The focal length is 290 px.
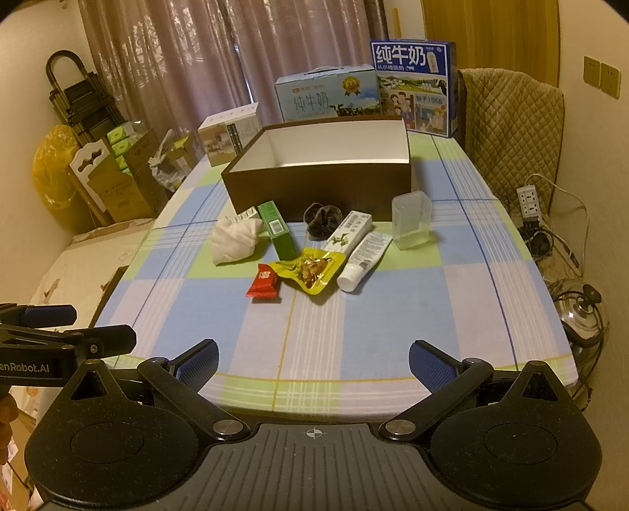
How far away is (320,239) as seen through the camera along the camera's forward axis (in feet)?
1.689

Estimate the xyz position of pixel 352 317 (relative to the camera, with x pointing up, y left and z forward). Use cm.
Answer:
(-5.9, -5.1, 39.0)

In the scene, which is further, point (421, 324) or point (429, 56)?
point (429, 56)

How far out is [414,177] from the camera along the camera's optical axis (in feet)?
1.965

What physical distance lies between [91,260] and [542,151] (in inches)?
78.47

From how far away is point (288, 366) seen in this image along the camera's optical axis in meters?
0.356

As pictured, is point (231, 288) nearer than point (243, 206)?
Yes

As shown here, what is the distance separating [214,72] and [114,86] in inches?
32.60

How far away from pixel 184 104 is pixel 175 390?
2.016 meters

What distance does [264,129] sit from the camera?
663 mm

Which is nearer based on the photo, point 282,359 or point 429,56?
point 282,359

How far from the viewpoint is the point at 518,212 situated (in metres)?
0.887

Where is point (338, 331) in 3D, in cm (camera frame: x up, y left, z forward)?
(-7.7, -3.1, 37.9)

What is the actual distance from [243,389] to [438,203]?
18.52 inches

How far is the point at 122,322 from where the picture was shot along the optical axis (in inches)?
18.12

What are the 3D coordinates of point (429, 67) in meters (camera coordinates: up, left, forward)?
(0.536, -0.299, 0.588)

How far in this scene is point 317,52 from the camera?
52.02 inches

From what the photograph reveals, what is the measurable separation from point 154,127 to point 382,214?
1.901 meters

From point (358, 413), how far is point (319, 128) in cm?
60.8

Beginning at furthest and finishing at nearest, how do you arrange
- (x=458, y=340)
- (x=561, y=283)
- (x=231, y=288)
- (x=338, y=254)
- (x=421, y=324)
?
(x=561, y=283)
(x=231, y=288)
(x=338, y=254)
(x=421, y=324)
(x=458, y=340)

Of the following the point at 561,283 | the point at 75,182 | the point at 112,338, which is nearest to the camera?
the point at 112,338

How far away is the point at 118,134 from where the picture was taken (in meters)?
1.247

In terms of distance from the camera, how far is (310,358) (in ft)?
1.179
